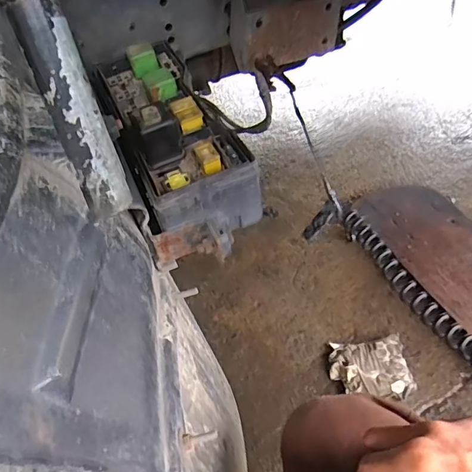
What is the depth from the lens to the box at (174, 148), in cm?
42.8
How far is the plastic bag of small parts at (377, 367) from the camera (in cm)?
80.8
